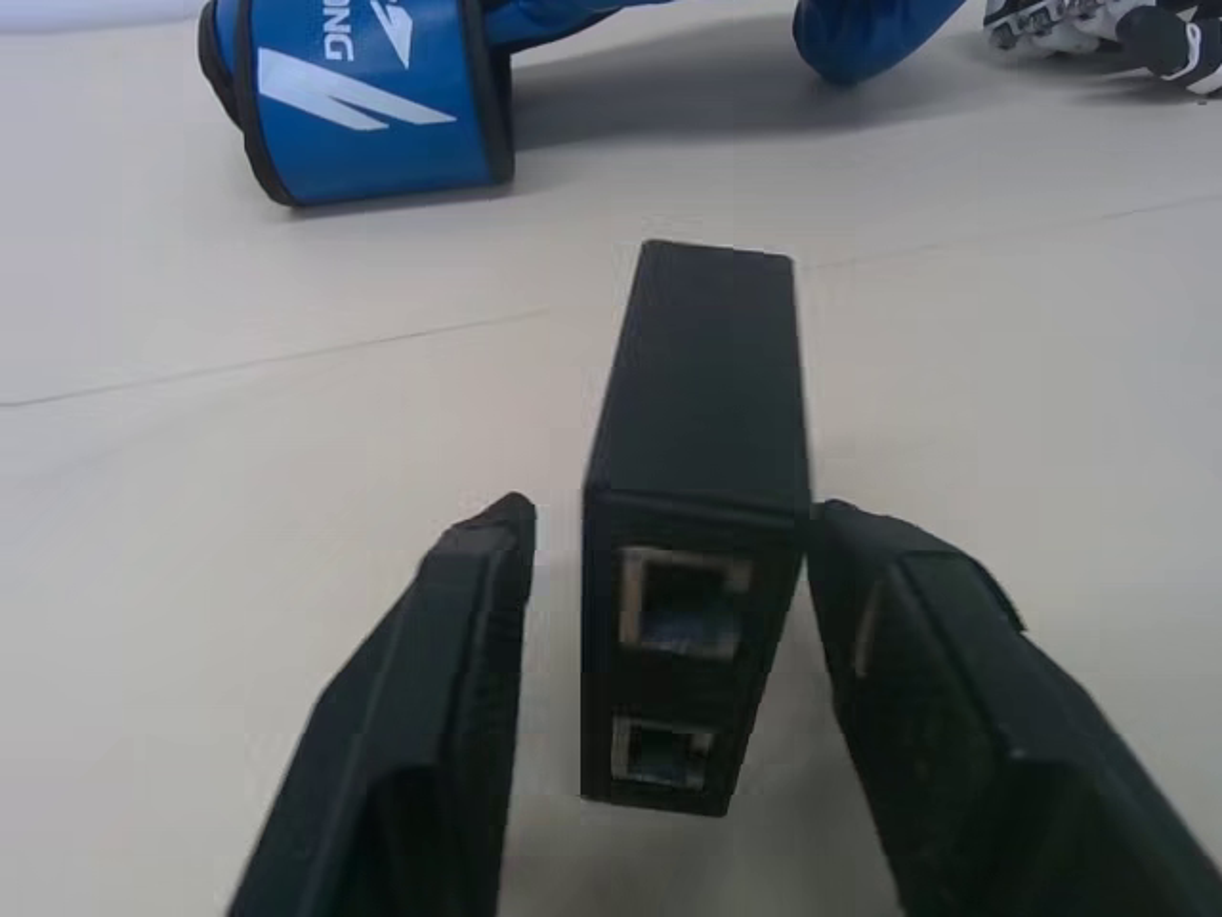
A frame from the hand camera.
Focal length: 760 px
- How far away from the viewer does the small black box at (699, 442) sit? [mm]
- ~80 mm.
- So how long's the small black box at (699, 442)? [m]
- ~0.078 m.
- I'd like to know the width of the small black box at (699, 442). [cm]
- ~2.1 cm.
